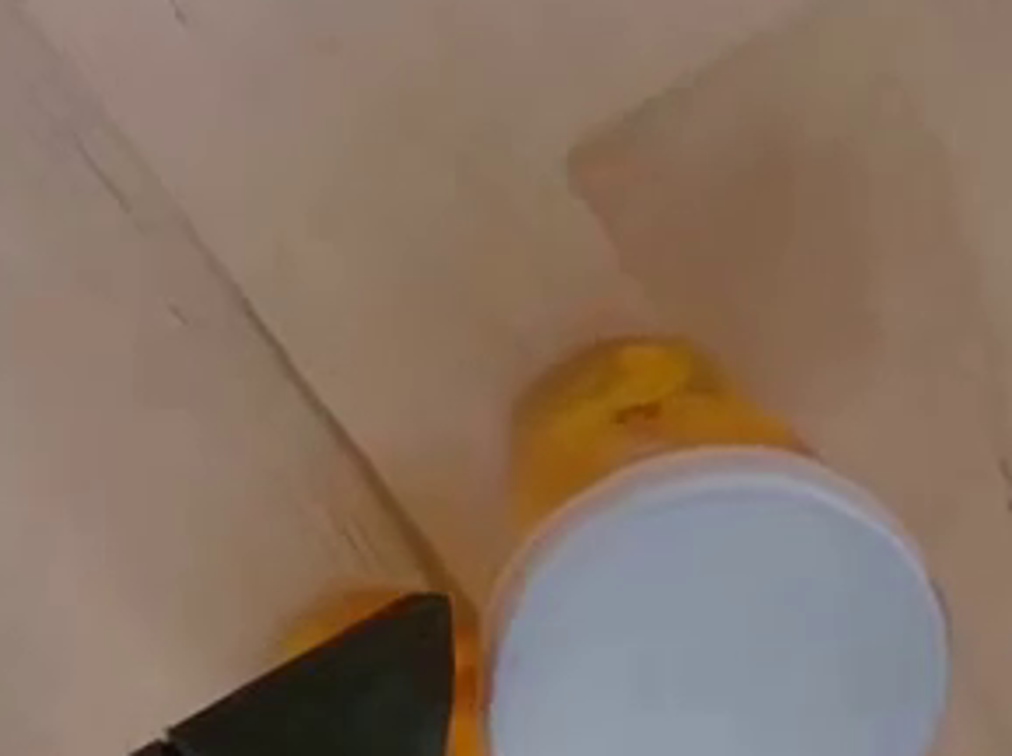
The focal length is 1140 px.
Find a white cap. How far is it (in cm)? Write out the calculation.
Position in the image: (716, 607)
Opposite edges: (495, 670), (943, 670)
Size in pixels = 943 - 495 = 448 px
Real size ≈ 4.2 cm
Distance from the camera = focal length * real size / size in pixels = 1140 * 4.2 / 448 = 10.7 cm
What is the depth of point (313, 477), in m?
0.165
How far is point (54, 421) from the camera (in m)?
0.157
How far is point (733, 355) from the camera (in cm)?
16.7
